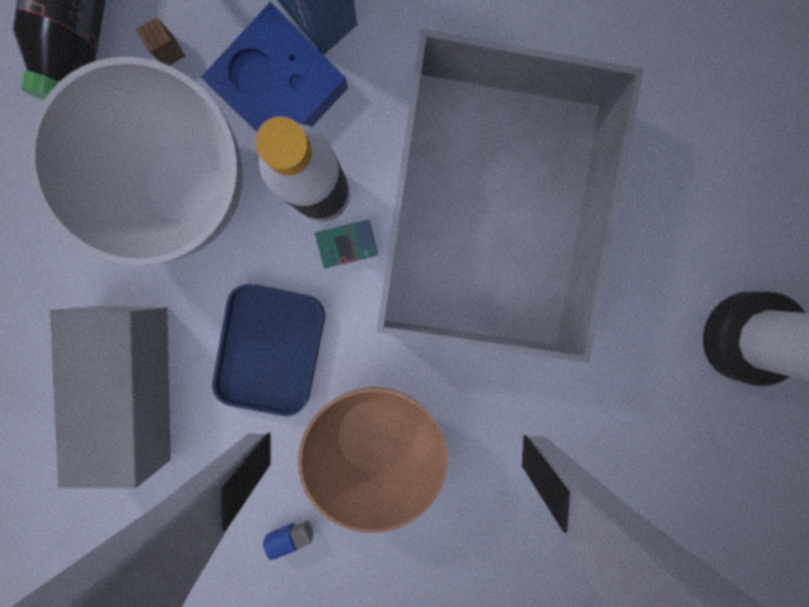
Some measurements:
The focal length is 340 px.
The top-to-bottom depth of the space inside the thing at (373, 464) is 0.045m.
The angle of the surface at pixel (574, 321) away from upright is 0°.
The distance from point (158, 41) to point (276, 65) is 0.096m.
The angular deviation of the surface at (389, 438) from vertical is 90°.
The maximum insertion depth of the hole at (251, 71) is 0.006m.
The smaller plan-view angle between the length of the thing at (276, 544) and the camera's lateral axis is 22°.
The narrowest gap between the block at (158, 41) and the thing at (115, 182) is 0.042m.
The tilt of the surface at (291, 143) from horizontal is 0°.
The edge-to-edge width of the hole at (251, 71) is 0.039m.
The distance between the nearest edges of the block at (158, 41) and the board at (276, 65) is 0.033m.
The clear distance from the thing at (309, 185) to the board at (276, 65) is 0.020m.
